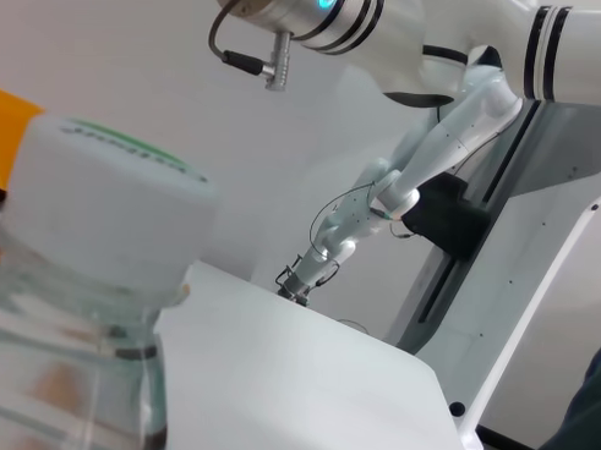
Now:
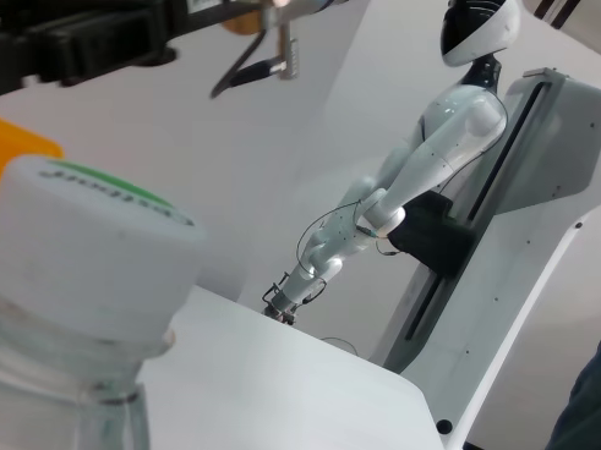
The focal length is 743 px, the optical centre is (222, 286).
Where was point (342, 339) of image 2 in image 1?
[355, 322]
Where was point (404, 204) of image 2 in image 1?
[418, 186]
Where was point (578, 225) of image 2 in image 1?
[594, 207]
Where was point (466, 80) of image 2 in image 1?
[482, 60]
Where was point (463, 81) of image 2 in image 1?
[478, 61]
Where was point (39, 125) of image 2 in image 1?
[54, 105]
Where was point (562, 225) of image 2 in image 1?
[578, 207]
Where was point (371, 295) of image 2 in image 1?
[385, 278]
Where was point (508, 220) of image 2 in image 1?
[524, 202]
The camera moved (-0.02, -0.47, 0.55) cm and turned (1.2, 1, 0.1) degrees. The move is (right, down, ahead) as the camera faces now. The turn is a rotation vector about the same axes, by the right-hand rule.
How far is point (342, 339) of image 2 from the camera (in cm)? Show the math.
Match in image 1: (355, 322)
Lens distortion: small
Without the rotation = (355, 322) rotated by (-1.2, -1, -0.1) degrees = (342, 337)
Disparity in y = 337 - 339 = -2 px, too small to triangulate
Depth ~ 223.3 cm
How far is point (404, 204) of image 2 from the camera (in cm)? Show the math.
Match in image 1: (418, 186)
Lens distortion: small
Without the rotation = (418, 186) rotated by (-1.2, -1, -0.1) degrees = (404, 202)
Disparity in y = 202 - 204 = -2 px, too small to triangulate
Depth ~ 188.8 cm
